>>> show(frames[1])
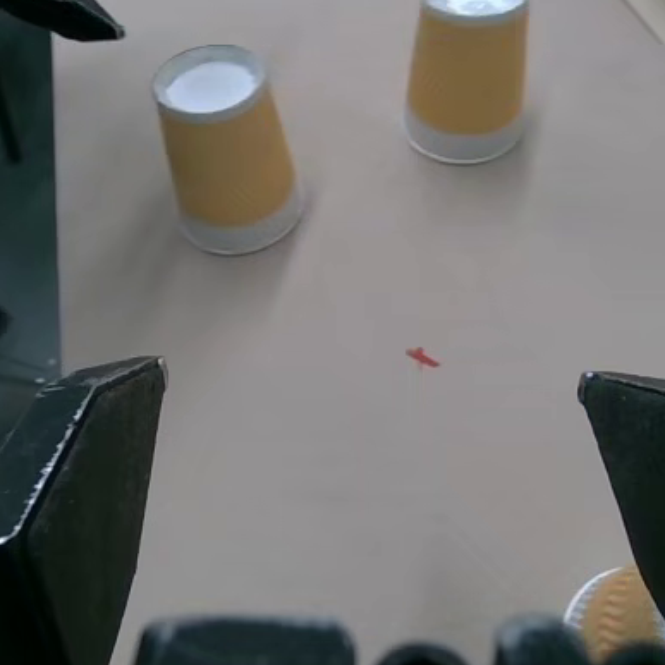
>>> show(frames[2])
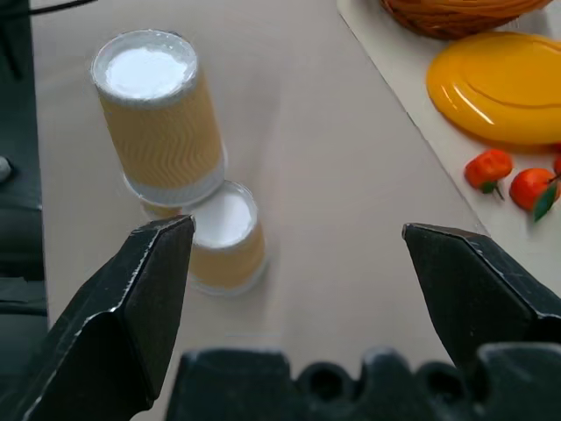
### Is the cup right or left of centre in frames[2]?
Left

